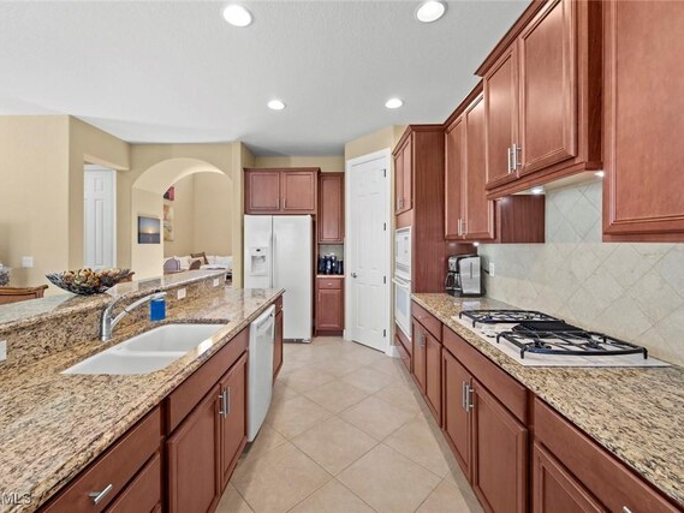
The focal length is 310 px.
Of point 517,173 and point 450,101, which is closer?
point 517,173

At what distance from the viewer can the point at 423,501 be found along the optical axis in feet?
5.34

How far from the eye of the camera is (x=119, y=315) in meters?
1.45

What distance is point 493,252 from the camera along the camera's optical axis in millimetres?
2573

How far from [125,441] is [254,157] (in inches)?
187

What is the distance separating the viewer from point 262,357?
6.96 feet

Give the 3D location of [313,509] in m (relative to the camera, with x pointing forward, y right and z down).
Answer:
(1.56, -0.15, 1.27)

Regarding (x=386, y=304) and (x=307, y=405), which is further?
(x=386, y=304)

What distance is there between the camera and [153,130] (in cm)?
387

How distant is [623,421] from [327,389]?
7.76 ft

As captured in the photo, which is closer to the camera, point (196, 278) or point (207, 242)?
point (196, 278)

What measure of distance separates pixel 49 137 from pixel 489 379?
15.8 feet

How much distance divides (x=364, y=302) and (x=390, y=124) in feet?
7.32

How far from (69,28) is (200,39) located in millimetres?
845

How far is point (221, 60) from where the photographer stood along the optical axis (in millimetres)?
2408

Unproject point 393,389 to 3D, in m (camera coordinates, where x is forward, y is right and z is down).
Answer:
(2.87, 0.47, 1.22)

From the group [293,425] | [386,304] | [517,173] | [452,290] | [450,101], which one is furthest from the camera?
[386,304]

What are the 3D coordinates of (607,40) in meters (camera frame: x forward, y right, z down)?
(1.07, 0.88, -0.72)

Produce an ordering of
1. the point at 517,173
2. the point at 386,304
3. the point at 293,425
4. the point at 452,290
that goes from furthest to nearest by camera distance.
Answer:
the point at 386,304
the point at 452,290
the point at 293,425
the point at 517,173

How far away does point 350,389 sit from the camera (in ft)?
9.39

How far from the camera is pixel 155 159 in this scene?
14.7 feet

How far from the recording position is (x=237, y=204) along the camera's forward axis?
4.36m

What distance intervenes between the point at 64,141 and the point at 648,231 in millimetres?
4898
